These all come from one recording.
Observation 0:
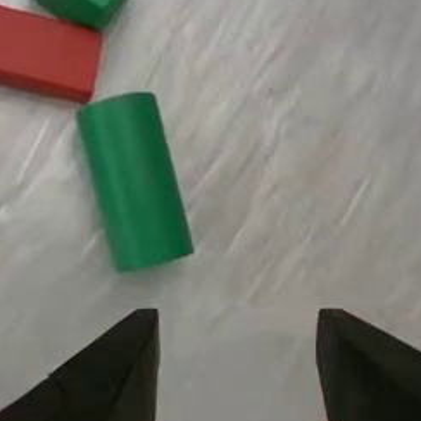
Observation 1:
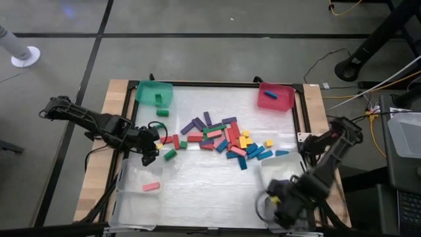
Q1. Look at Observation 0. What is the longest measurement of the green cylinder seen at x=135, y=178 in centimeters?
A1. 6.1cm

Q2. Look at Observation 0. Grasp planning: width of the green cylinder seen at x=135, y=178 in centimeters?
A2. 2.9cm

